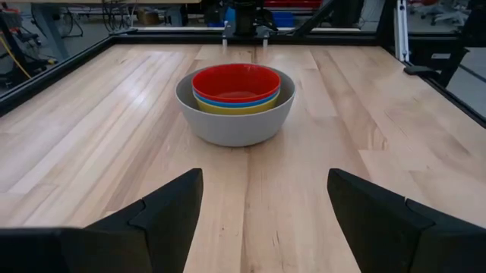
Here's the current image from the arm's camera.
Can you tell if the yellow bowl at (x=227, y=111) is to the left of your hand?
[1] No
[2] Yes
2
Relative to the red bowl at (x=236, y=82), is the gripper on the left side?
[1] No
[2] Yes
1
